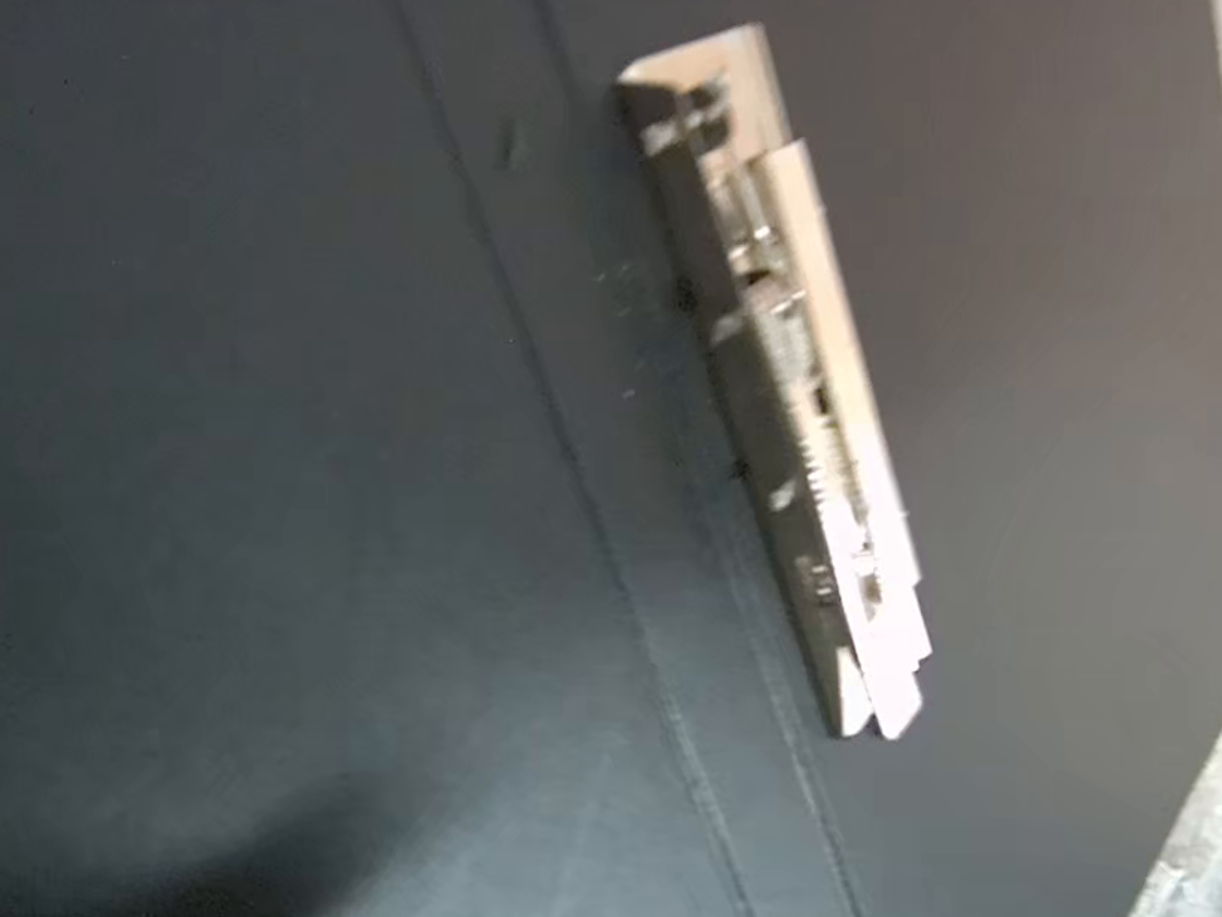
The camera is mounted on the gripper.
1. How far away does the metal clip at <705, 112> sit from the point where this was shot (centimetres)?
13.2
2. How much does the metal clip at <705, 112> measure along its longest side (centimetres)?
10.6
